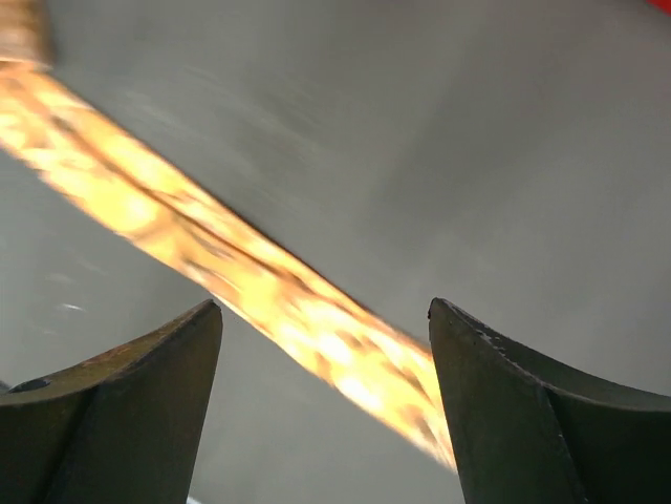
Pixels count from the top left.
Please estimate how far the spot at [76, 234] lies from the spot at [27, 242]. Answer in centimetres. approximately 4.1 centimetres
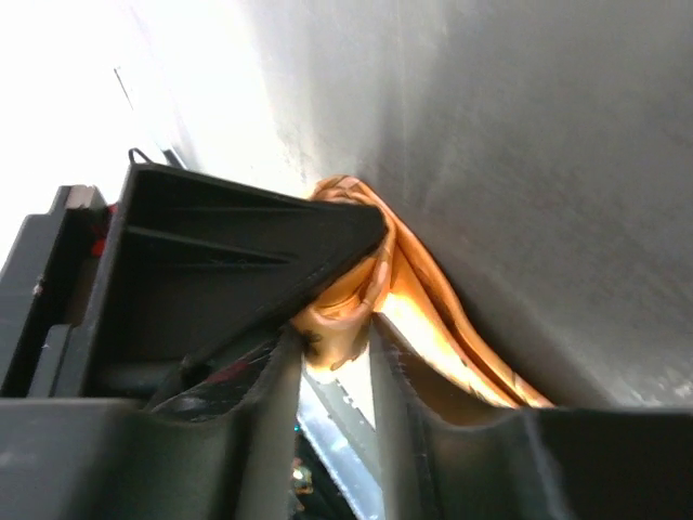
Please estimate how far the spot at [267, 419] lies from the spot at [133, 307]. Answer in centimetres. approximately 5.9 centimetres
